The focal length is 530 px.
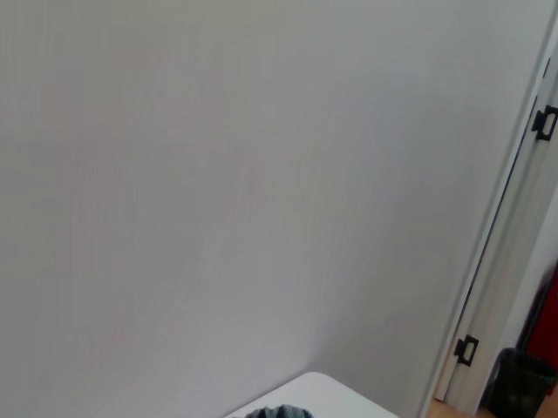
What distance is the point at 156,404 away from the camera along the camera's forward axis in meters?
0.512

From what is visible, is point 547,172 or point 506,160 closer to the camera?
point 506,160

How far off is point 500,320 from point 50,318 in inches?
77.26

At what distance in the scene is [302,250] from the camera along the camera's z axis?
0.628 metres

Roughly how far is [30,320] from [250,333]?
0.276 meters

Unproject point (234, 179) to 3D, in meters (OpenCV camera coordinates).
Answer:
(-0.036, -0.030, 0.490)

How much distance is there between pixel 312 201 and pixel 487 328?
5.603ft

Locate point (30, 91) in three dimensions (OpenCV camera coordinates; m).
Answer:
(-0.145, -0.072, 0.321)

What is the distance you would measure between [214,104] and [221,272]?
6.65 inches

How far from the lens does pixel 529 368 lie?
2.194 m

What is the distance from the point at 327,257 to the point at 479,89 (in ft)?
1.415

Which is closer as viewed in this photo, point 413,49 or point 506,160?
point 413,49

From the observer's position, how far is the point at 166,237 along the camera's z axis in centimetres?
44.7

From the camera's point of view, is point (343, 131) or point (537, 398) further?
point (537, 398)

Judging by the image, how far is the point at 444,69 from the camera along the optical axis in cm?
75.8

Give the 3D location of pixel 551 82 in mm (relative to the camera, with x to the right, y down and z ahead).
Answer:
(957, -447, 1841)

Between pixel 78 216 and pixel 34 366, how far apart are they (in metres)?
0.116

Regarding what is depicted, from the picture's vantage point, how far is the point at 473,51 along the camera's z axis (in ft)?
2.680

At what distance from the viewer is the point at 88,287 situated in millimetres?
402

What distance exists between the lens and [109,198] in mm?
390

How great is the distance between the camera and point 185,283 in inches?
19.11

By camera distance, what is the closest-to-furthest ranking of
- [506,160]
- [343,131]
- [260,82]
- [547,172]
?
1. [260,82]
2. [343,131]
3. [506,160]
4. [547,172]

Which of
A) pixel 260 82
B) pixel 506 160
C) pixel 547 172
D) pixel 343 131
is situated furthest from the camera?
pixel 547 172
